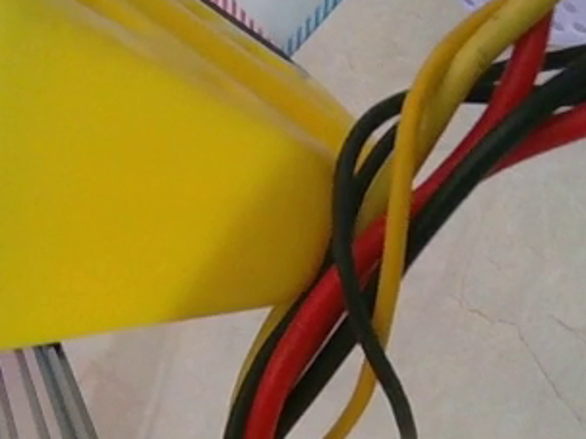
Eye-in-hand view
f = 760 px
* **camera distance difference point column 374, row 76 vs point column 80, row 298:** 506 millimeters
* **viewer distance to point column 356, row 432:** 385 millimeters
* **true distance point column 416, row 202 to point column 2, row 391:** 649 millimeters
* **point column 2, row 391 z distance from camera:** 647 millimeters
